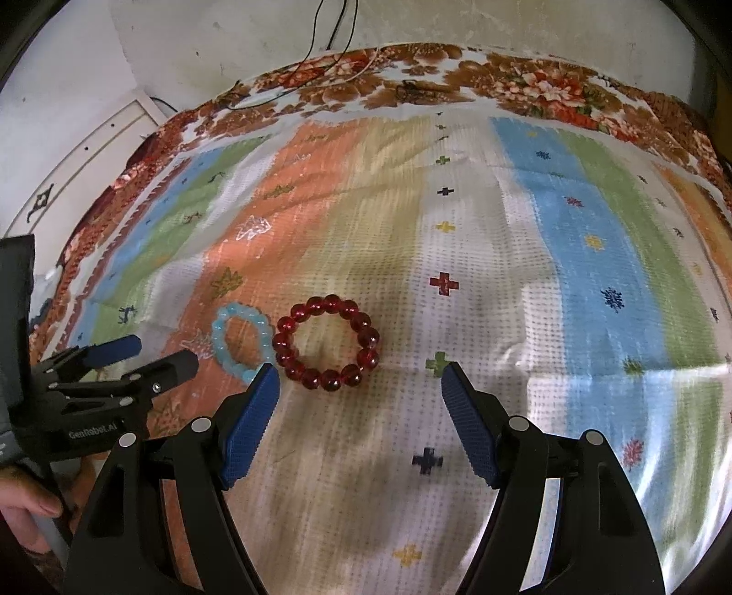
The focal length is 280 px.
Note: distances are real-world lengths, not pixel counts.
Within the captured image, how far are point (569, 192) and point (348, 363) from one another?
10.97 inches

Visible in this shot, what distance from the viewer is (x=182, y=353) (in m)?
0.14

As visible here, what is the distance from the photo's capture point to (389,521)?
113 millimetres

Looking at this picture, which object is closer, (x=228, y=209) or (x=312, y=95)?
(x=228, y=209)

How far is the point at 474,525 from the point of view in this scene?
10.2 centimetres

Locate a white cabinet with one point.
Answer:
[87,170]

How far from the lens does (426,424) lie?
0.14 m

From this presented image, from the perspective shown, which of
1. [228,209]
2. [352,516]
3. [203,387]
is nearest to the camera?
[352,516]

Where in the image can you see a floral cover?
[526,78]

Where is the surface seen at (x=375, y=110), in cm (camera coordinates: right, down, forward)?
(1.8, -33.0, 41.0)

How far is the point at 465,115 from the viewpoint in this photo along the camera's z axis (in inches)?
13.82

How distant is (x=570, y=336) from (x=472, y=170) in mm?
196

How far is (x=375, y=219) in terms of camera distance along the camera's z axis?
0.24m

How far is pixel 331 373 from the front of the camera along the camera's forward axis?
0.535ft

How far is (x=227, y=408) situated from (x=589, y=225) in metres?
0.30

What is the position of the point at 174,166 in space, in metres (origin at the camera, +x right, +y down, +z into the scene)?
(-0.448, -0.312, 0.493)

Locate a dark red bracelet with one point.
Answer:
(327, 343)

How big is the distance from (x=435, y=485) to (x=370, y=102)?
56.7 centimetres

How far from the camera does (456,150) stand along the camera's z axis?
0.29m

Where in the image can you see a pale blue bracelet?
(240,341)

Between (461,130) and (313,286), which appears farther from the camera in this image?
(461,130)
